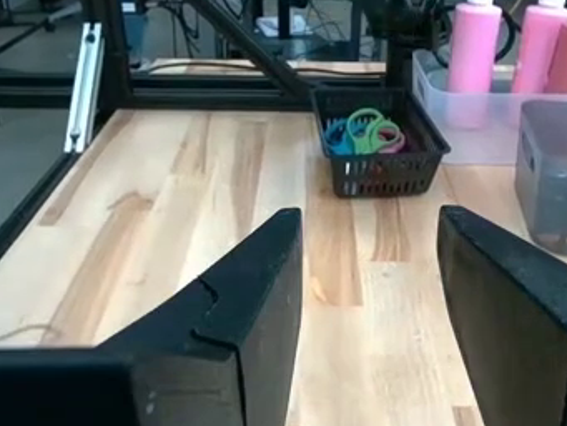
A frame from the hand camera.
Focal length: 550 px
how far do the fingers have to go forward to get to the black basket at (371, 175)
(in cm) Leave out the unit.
35.0

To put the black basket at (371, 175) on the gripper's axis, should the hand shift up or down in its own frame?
down

